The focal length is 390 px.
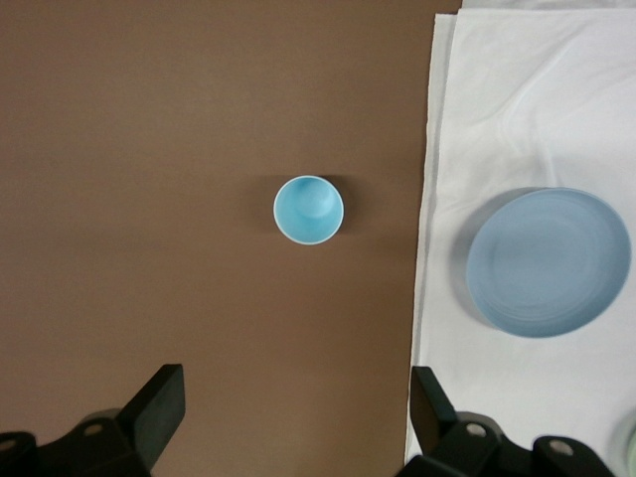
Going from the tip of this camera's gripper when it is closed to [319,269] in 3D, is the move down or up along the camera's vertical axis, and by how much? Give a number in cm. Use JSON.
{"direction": "up", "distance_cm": 2.6}

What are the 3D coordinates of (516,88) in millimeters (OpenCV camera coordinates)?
(227, -179, 445)

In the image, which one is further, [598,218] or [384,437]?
[384,437]

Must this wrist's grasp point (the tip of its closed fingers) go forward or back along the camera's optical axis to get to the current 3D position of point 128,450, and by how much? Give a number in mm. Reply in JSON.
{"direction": "back", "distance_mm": 72}

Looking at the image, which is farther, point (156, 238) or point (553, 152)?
point (156, 238)

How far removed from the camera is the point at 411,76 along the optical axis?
17.71 inches

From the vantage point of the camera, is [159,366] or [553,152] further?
[159,366]

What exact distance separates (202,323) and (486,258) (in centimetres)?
39.7

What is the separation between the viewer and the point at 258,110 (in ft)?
1.547

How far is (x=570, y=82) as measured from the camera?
440mm

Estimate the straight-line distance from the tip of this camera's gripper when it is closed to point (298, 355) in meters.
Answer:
0.401

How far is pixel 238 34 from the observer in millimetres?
450

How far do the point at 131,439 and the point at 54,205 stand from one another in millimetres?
519

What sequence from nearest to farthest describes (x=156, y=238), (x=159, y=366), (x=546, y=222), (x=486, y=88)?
1. (x=486, y=88)
2. (x=546, y=222)
3. (x=156, y=238)
4. (x=159, y=366)

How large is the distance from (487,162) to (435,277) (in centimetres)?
15.9

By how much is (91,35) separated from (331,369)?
52.9cm

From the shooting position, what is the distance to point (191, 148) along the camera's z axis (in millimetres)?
488

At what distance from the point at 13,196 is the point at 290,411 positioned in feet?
1.613

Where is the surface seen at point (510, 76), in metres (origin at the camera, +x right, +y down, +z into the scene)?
(0.219, -0.193, 0.442)

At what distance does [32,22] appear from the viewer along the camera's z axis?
18.08 inches

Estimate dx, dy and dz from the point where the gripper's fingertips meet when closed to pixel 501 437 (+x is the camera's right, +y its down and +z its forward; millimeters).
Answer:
(59, -10, -61)

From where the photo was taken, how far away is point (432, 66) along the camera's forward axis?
1.462ft

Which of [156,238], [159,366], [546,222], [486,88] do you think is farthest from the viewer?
[159,366]

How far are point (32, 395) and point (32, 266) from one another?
215 mm

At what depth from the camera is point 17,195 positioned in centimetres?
51.6

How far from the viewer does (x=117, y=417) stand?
115 millimetres

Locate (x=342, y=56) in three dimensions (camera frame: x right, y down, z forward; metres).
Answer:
(0.025, -0.219, 0.449)
